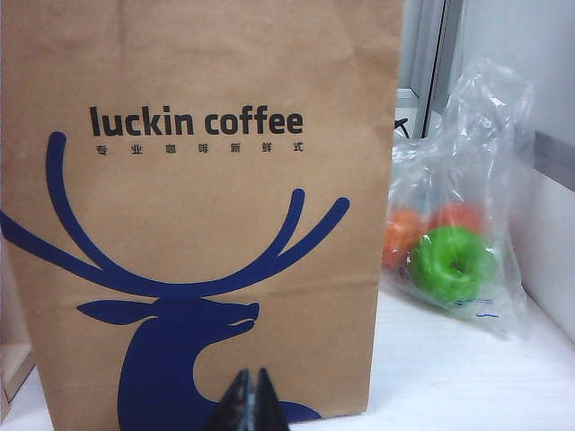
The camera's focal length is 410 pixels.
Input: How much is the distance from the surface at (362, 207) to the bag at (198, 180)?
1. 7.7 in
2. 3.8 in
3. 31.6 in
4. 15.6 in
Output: 2
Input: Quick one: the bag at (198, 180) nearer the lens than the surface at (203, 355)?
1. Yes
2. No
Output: 1
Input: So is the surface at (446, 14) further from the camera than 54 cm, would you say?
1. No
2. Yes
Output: 2
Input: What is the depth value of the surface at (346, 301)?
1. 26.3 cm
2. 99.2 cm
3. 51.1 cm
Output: 1
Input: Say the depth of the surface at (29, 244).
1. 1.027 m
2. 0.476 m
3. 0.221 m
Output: 3
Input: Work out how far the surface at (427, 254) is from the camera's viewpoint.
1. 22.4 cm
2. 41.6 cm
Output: 2
